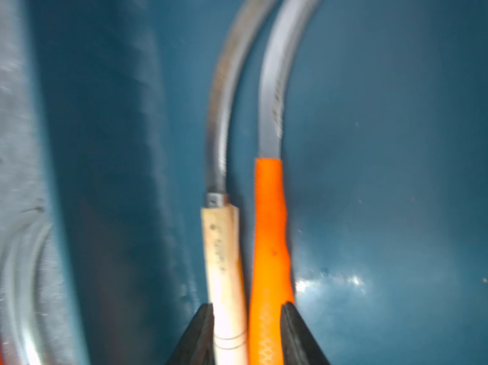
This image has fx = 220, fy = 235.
The horizontal and vertical correction to target the wooden handle at pixel <221, 218> is 1.7 centimeters left and 1.5 centimeters up.
The horizontal offset in the image from the tool tip to the orange handle at pixel <272, 290> is 1.4 centimeters right.
The forward offset of the wooden handle at pixel <221, 218> from the gripper's fingertips along the gripper's pointing direction is 5.0 centimeters.
Measured along the approach axis, the fingertips are short of the orange handle at pixel <272, 290> by 2.8 centimeters.
